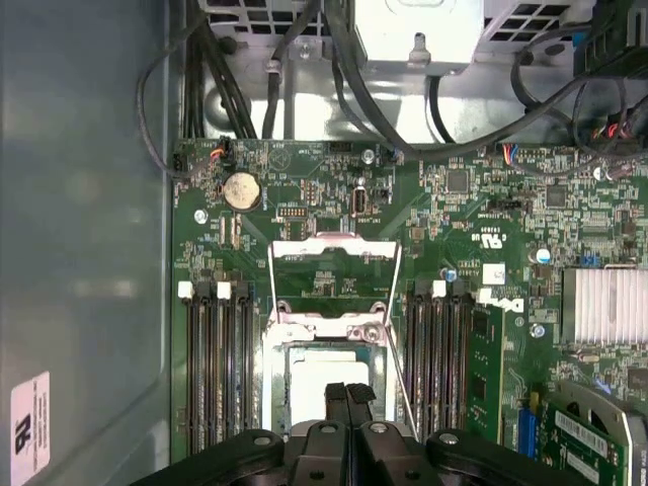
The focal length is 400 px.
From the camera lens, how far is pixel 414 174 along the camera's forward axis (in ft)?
0.754

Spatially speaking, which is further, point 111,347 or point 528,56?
point 528,56

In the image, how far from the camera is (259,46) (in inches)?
9.54

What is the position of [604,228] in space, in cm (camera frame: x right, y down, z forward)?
(16.5, -1.1, 23.2)

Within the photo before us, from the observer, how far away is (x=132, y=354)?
0.186 m

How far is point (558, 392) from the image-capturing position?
0.207m

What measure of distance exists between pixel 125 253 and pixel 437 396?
0.182 m

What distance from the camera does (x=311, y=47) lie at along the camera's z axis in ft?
0.780

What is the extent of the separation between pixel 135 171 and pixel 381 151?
0.425ft

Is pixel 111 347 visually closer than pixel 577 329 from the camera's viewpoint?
Yes

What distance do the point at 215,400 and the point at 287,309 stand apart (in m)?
0.066

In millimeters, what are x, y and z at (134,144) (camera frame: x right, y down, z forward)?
(-86, -47, 183)

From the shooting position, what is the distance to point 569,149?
9.09 inches

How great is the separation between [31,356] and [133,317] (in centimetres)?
6.7

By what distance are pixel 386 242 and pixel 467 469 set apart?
0.126 metres

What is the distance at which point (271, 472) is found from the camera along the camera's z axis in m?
0.102

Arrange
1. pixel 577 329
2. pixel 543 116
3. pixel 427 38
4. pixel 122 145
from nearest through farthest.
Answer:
pixel 427 38 → pixel 122 145 → pixel 577 329 → pixel 543 116

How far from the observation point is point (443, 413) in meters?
0.229

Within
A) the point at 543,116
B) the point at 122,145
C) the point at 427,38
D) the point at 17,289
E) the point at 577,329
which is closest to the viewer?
the point at 17,289

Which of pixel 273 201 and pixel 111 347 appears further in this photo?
pixel 273 201

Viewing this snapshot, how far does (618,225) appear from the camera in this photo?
232mm

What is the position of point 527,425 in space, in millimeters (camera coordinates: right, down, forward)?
(116, 101, 224)

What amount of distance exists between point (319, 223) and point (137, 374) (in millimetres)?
121
